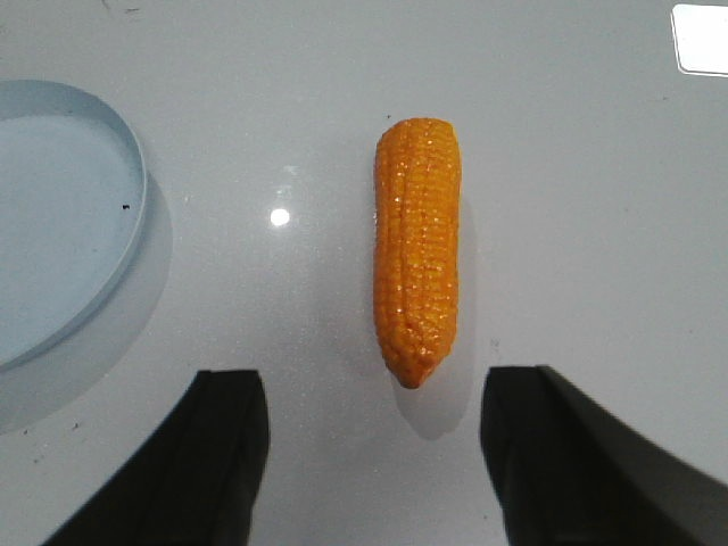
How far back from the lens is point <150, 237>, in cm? Somewhere near 30.6 cm.
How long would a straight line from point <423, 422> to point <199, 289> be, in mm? That's roughly 131 mm.
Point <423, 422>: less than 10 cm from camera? No
